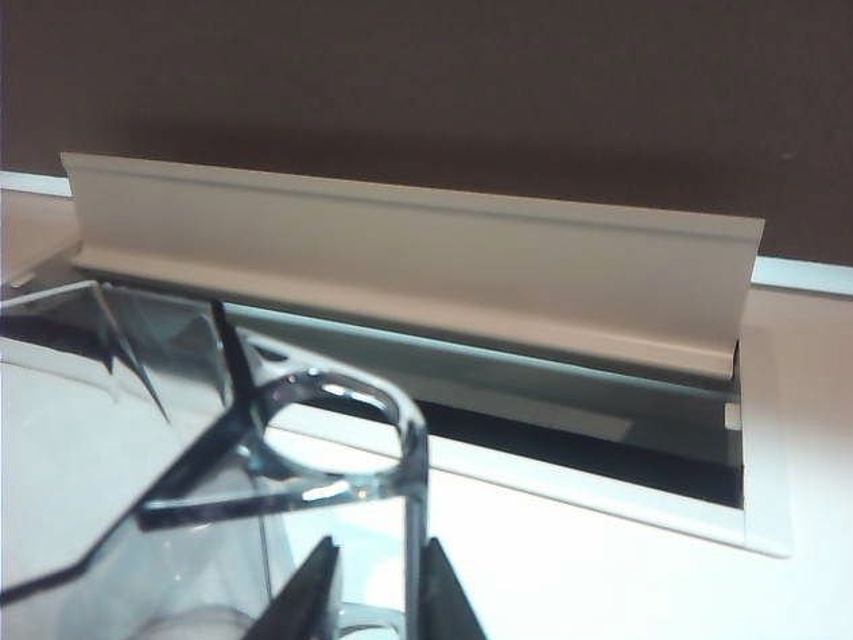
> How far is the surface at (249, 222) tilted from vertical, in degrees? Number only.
4
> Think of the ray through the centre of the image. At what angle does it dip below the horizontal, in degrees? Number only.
34
